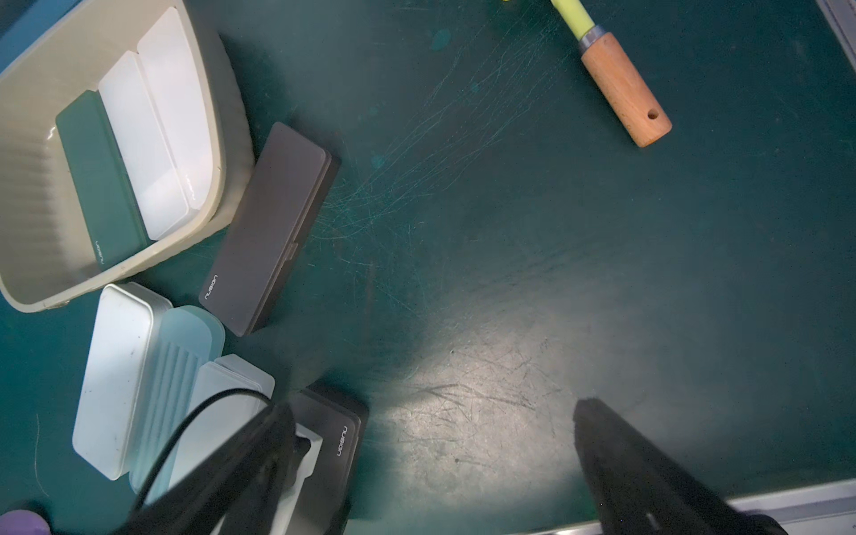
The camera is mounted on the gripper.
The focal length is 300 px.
Prompt: Give the horizontal offset in the image from the fingertips to the wooden handle @ (622, 86). Report lengths in cm.
Response: Approximately 14.0 centimetres to the right.

Prompt: Self-check: in my camera frame, up or down to aim at the wooden handle @ (622, 86)?
Response: The gripper should go up.

Prompt: How far to go forward till I'm level with the wooden handle @ (622, 86) (cm)?
Response: Around 18.5 centimetres to go.

